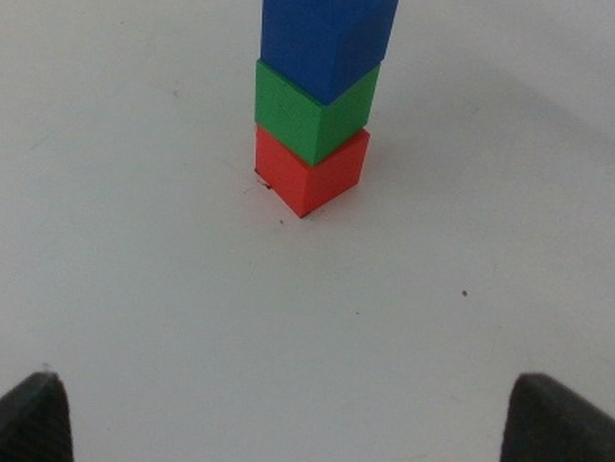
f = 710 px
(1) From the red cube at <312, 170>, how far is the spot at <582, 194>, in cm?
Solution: 19.3 cm
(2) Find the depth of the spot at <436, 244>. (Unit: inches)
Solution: 18.2 in
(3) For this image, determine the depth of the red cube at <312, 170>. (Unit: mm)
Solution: 426 mm
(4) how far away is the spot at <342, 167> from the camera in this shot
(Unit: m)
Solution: 0.449 m
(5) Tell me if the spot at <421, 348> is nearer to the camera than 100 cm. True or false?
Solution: true
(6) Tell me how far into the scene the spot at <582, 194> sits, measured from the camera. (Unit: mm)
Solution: 494 mm
